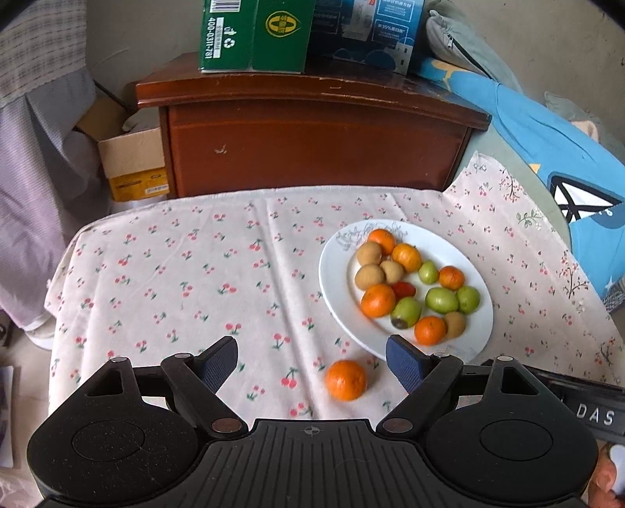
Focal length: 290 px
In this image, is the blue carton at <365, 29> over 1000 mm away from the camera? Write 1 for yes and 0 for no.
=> 0
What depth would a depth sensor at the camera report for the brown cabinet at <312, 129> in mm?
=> 331
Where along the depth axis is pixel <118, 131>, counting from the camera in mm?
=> 448
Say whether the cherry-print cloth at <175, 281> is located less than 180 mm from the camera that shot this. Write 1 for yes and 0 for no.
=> 0
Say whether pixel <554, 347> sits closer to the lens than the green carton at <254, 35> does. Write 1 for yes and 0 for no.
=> 0
